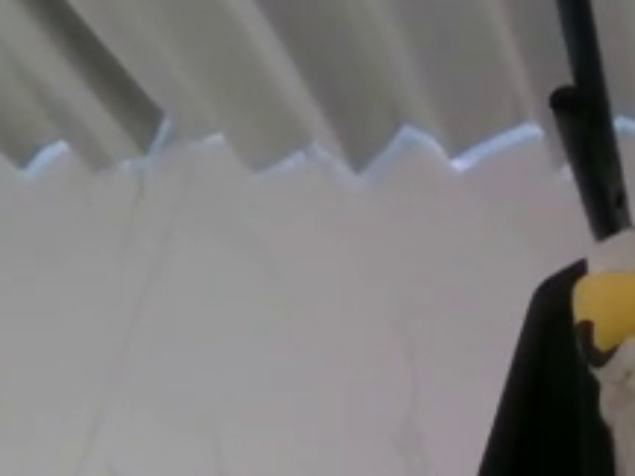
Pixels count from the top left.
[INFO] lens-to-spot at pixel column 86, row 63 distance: 1.7 m.
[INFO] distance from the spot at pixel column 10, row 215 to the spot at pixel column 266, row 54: 0.7 m.
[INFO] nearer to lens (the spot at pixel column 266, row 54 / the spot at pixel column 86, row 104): The spot at pixel column 266, row 54.
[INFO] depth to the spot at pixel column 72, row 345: 1.7 m.
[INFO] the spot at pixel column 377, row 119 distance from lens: 1.6 m.
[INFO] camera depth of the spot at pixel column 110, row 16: 1.6 m.
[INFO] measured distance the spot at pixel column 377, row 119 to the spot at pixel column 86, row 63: 0.5 m.
